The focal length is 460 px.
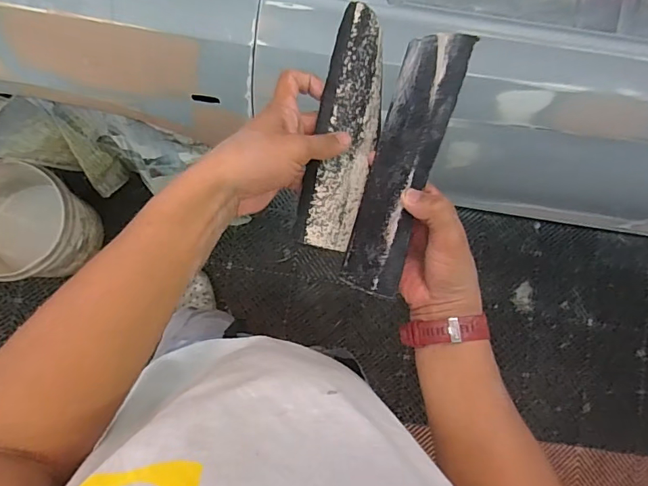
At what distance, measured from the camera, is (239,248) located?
1.466 meters

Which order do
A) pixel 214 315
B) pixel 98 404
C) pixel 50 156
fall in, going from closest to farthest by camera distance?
pixel 98 404, pixel 214 315, pixel 50 156

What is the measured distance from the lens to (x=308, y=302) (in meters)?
1.482

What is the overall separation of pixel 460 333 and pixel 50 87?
78.3 centimetres

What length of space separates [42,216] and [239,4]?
1060mm

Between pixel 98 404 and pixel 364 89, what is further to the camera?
pixel 364 89

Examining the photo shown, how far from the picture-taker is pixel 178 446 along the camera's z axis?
0.898 feet

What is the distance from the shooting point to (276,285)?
1.484m

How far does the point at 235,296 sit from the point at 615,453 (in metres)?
1.331

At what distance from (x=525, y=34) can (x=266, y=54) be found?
1.195 feet

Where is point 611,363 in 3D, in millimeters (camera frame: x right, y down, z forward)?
(970, 405, 1547)

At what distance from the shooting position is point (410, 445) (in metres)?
0.364

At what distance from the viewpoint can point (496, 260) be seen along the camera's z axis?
1.542 m

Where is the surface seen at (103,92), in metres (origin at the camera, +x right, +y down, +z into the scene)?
(-0.387, -0.264, 0.805)

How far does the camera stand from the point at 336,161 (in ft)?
1.403

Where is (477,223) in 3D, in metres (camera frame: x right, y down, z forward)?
(0.525, -0.068, 1.568)

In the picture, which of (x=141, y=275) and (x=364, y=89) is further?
(x=364, y=89)

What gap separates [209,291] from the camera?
139.6cm

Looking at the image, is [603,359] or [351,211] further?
[603,359]

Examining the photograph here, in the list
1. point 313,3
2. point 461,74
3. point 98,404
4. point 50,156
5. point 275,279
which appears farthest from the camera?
point 275,279

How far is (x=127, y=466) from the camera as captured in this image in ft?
0.859

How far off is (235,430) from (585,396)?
156.7 centimetres

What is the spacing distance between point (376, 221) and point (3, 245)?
1296 mm
